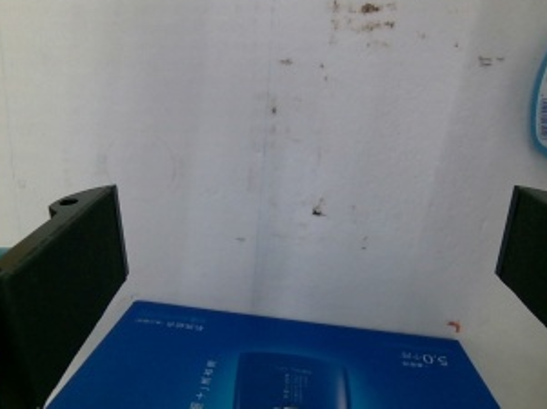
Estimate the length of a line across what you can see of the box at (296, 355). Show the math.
Actual size ≈ 24.6 cm
Edges: (91, 355), (466, 355)
Size in the image = 466 - 91 = 375 px
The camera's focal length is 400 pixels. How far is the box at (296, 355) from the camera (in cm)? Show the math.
Distance = focal length · actual size / size in the image = 400 · 24.6 / 375 = 26.2 cm
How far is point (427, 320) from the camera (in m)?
0.29
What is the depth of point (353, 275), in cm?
28.6
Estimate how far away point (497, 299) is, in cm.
28.5
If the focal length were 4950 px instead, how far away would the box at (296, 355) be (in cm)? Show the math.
Distance = focal length · actual size / size in the image = 4950 · 24.6 / 375 = 324.7 cm
